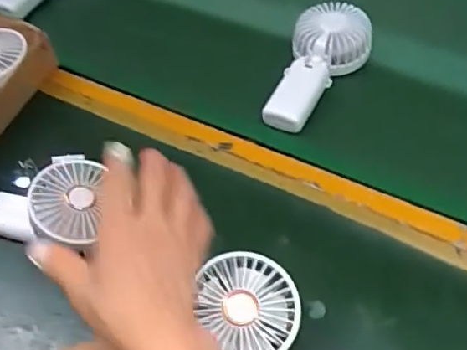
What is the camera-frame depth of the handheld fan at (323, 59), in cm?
59.5
